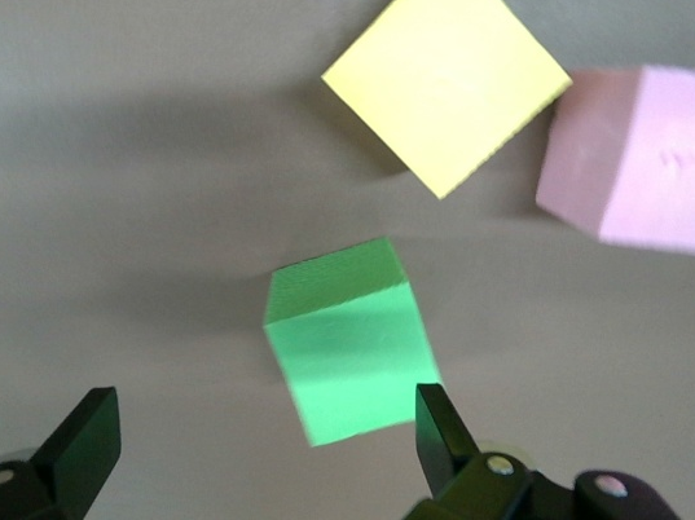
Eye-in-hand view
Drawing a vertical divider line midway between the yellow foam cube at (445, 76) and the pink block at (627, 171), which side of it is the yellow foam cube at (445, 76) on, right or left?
Left
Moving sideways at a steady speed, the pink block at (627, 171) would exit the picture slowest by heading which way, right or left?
Left
